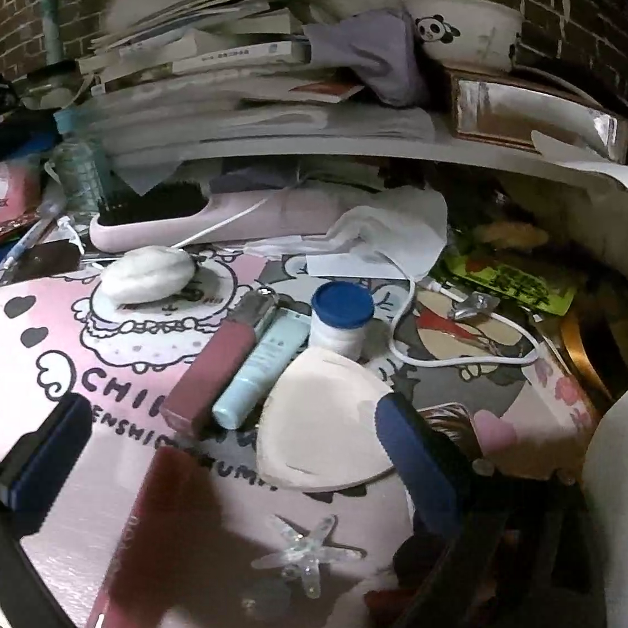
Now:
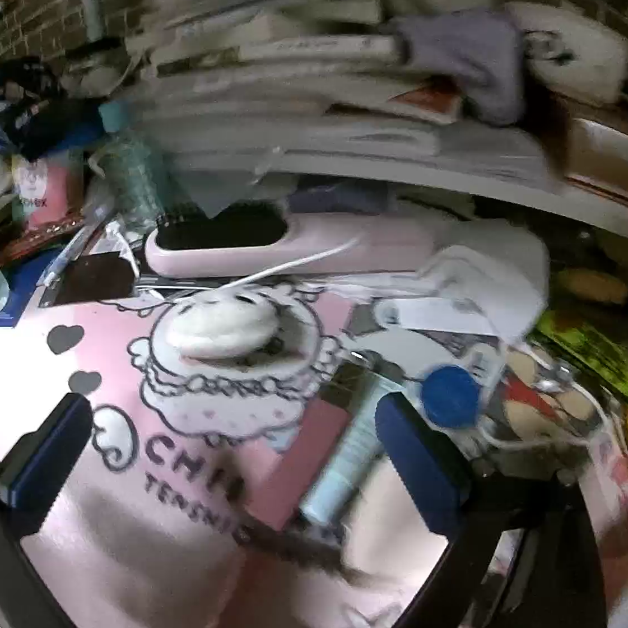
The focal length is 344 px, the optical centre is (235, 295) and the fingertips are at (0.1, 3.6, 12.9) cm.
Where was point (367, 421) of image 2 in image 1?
[274, 339]
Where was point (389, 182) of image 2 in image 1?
[292, 157]
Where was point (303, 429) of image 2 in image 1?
[213, 343]
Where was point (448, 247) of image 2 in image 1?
[353, 208]
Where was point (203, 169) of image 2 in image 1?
[139, 163]
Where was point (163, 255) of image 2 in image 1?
[103, 231]
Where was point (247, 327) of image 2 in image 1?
[167, 269]
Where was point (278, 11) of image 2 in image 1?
[203, 29]
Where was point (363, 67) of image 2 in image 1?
[273, 69]
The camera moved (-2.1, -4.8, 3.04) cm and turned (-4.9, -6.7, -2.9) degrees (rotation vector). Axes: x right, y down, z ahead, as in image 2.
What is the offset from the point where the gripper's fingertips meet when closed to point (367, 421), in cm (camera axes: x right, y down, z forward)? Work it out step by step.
Same point in image 1: (274, 339)
Lens distortion: too large to triangulate
Depth by eye ≈ 14.0 cm
Right of the camera ≈ 6.0 cm
Down from the camera ≈ 5.7 cm
From the fingertips = (right, down, depth) − fingertips = (6.0, 5.7, 14.0) − (0.1, 3.6, 12.9) = (5.9, 2.1, 1.1) cm
Between the fingers? no
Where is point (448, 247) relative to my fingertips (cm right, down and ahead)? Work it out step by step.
Same point in image 1: (353, 208)
Lens distortion: noticeable, but triangulation still works here
Without the rotation = (353, 208) rotated by (4.9, 6.7, 2.9) degrees = (409, 178)
Parallax in y = 178 − 247 = -69 px
Pixels from centre = 178 − 295 = -117 px
Depth = (focal length × move down − pixels from centre × move ahead) ÷ parallax = (344 × (-4.8) − (-117) × 3.04) ÷ (-69) = (-1651.2 − (-355.68)) ÷ (-69) = -1295.52 ÷ (-69) = 18.8 cm
Right of the camera ≈ 13.7 cm
Down from the camera ≈ -3.1 cm
From the fingertips = (right, down, depth) − fingertips = (13.7, -3.1, 18.8) − (0.1, 3.6, 12.9) = (13.6, -6.7, 5.9) cm
Between the fingers? no
